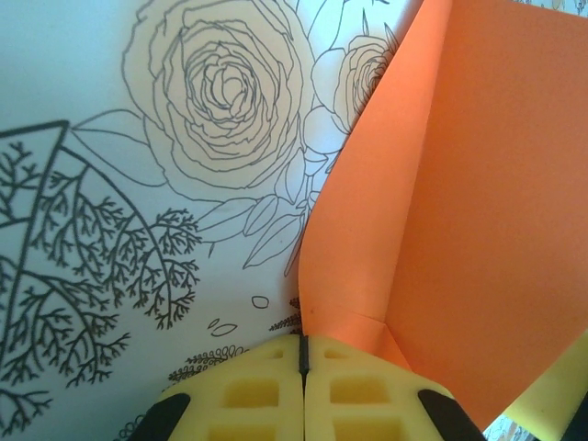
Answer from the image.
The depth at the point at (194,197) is 2.6 inches.
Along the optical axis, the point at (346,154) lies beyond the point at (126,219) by 1.3 inches.
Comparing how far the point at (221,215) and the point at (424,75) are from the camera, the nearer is the point at (221,215).
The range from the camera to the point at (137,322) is 2.5 inches.
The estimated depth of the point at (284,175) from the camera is 3.2 inches.
